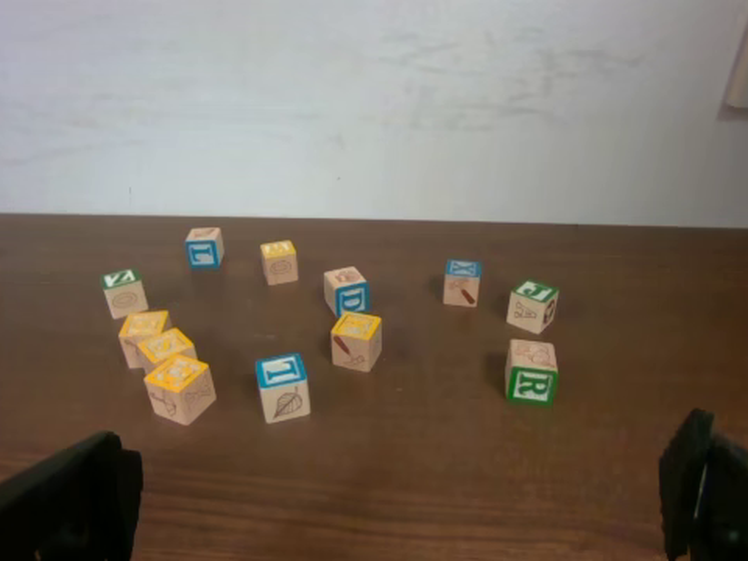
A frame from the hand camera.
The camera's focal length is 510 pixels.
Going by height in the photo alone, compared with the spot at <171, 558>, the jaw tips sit higher.
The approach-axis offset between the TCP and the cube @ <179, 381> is 7.8 in.
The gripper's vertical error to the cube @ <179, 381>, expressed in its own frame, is 4.9 in down.
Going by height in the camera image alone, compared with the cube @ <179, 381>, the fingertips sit lower.
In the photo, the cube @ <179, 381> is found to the left of the gripper.
